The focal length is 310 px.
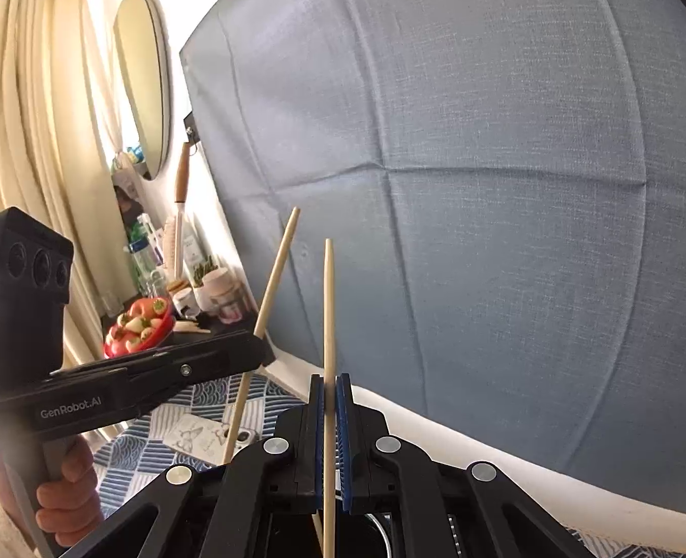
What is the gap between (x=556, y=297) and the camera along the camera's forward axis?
0.192 m

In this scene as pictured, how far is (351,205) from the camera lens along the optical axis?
0.305m

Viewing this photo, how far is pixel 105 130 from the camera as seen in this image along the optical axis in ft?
2.686

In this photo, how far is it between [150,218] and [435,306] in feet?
3.245

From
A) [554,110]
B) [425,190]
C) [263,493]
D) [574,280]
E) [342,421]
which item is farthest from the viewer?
[425,190]

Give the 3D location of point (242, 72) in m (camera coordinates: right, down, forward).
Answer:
(-0.123, -0.271, 0.325)

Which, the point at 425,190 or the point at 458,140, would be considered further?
the point at 425,190

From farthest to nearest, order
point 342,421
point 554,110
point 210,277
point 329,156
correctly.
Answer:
point 210,277
point 329,156
point 554,110
point 342,421

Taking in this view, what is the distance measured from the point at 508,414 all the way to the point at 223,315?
539mm

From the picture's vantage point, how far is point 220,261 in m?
0.659

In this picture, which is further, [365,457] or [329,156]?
[329,156]

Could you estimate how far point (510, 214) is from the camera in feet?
0.647

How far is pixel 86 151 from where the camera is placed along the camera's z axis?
74.4cm

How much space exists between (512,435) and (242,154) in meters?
0.495

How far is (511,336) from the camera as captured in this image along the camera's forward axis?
0.235 m

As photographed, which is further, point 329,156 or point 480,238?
point 329,156

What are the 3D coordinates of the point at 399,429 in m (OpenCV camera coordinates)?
(0.080, 0.202, 0.388)

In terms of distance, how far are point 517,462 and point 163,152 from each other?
34.51 inches

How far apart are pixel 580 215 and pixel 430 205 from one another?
121 mm

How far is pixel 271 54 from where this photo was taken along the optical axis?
0.280 m

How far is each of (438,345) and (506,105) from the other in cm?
23.0

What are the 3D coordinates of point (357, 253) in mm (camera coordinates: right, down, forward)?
(15, -27, 331)

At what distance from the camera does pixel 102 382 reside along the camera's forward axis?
8.2cm
